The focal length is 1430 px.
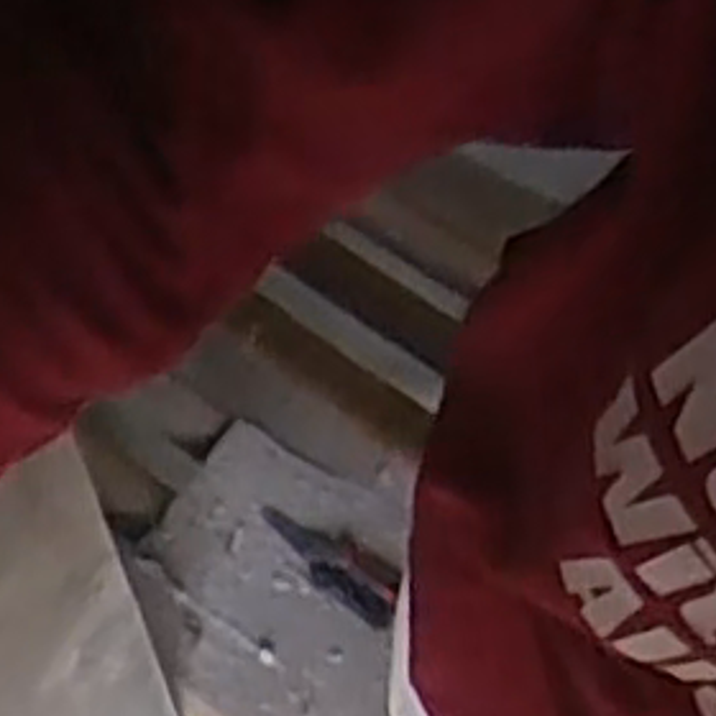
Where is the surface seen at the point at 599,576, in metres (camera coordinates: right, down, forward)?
(0.071, 0.064, 0.434)

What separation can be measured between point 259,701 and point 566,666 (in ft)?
3.37

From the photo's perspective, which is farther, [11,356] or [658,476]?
[658,476]

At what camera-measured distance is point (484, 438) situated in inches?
20.01

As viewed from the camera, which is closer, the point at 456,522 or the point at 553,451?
the point at 553,451

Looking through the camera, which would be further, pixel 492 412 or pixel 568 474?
pixel 492 412

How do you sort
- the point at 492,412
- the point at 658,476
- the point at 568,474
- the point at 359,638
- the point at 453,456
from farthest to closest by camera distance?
the point at 359,638
the point at 453,456
the point at 492,412
the point at 568,474
the point at 658,476

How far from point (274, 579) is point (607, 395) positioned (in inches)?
48.42

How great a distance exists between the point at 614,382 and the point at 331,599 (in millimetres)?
1203

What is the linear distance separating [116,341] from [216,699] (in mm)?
1204

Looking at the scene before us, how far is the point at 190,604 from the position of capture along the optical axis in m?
1.57

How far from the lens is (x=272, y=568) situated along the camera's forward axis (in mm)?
1604

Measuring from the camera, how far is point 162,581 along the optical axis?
159.3cm

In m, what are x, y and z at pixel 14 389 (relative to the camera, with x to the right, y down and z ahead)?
(-0.082, 0.008, 0.338)

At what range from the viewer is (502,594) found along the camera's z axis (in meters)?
0.56

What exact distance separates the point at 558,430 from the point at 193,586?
1.21 meters

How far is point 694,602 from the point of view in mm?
393

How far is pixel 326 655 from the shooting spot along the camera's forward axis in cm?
152.4

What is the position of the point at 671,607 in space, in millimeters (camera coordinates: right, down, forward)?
(85, 68, 403)

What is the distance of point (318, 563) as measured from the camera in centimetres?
158.8

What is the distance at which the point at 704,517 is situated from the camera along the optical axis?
0.36 metres

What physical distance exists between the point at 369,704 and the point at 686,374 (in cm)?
122.1

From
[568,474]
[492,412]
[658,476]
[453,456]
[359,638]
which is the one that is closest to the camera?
[658,476]
